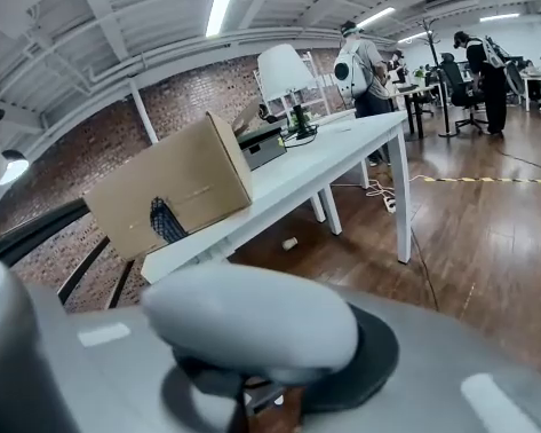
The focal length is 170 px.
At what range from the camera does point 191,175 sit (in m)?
0.22

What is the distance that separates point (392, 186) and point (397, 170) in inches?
40.51

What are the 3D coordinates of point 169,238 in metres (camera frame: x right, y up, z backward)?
(-0.153, -0.036, -0.251)

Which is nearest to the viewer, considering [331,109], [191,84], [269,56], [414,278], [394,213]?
[269,56]

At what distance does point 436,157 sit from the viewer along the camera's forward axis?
1.33m

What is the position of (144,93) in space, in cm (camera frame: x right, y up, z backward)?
(-212.8, 189.8, -210.0)

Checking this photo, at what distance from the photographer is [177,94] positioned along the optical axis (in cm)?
232.9

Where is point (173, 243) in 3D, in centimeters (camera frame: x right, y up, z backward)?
(-15.0, -4.4, -25.6)

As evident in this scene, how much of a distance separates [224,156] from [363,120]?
58.1 cm

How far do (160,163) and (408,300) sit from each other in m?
0.99

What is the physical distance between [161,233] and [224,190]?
0.12m

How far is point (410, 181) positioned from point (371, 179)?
411mm

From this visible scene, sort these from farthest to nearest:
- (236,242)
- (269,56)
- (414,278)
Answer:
1. (414,278)
2. (269,56)
3. (236,242)

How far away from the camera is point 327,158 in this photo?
1.021 feet

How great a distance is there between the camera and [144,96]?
6.956 ft

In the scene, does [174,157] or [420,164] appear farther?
[420,164]

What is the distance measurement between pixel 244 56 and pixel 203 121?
371.8 cm

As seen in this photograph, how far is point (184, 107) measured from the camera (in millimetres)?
2451

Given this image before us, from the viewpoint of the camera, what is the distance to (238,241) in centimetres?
31.3

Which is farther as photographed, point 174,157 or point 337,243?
point 337,243

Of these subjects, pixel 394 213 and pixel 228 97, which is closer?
pixel 394 213

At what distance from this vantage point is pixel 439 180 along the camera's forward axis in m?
1.07

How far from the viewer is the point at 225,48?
2294 mm
